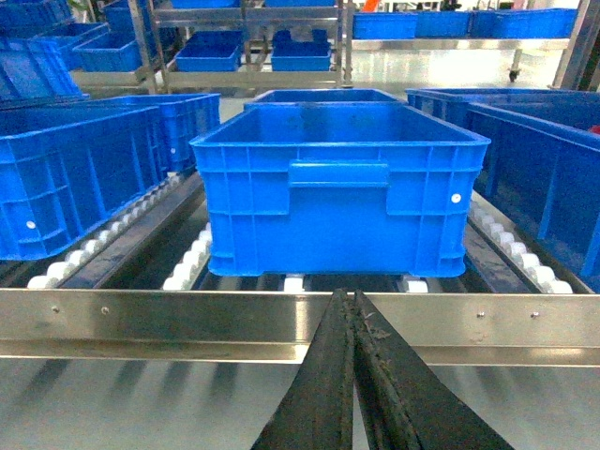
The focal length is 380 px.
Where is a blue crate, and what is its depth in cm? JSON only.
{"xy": [305, 180], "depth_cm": 39.1}
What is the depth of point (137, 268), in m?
0.509
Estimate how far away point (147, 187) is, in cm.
78.8
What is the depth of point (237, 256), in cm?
44.9
